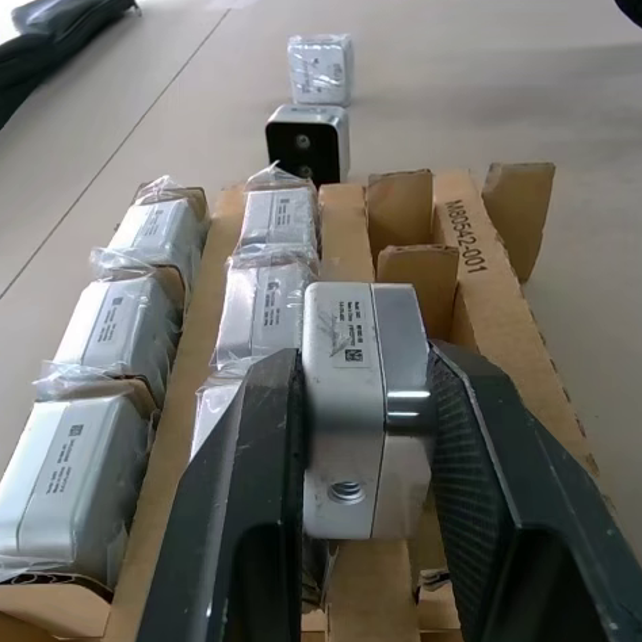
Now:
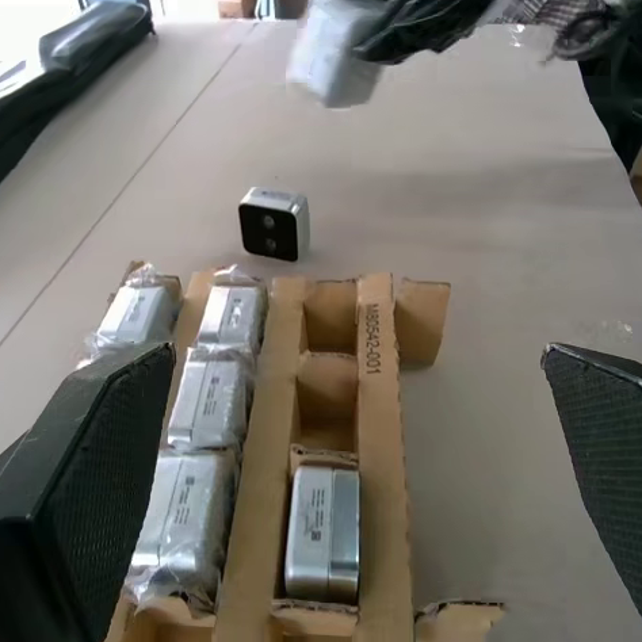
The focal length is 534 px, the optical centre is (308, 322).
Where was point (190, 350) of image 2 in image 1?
[231, 259]
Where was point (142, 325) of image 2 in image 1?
[164, 237]
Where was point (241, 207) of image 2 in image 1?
[269, 127]
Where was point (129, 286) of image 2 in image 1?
[141, 203]
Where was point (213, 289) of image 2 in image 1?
[250, 194]
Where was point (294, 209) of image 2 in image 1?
[335, 121]
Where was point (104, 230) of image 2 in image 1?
[102, 184]
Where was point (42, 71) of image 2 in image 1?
[18, 34]
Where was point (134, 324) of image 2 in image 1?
[153, 237]
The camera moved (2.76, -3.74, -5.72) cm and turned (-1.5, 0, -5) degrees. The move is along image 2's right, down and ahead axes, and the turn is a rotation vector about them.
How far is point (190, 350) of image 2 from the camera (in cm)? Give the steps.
Same point in image 1: (231, 259)
Lens distortion: small
Corrected for the turn = (231, 259) rotated by (1.5, 0, 5) degrees = (237, 238)
Parallax in y = 238 - 350 = -112 px
Pixels from centre = 238 - 322 = -84 px
Depth = (focal length · move down - pixels from centre · move ahead) / parallax = (534 · (-3.74) - (-84) · (-5.72)) / (-112) = (-1997.16 - 480.48) / (-112) = -2477.64 / (-112) = 22.1 cm
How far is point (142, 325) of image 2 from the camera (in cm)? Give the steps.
Same point in image 1: (164, 237)
Lens distortion: small
Corrected for the turn = (164, 237) rotated by (1.5, 0, 5) degrees = (172, 210)
Parallax in y = 210 - 325 = -115 px
Pixels from centre = 210 - 322 = -112 px
Depth = (focal length · move down - pixels from centre · move ahead) / parallax = (534 · (-3.74) - (-112) · (-5.72)) / (-115) = (-1997.16 - 640.64) / (-115) = -2637.8 / (-115) = 22.9 cm
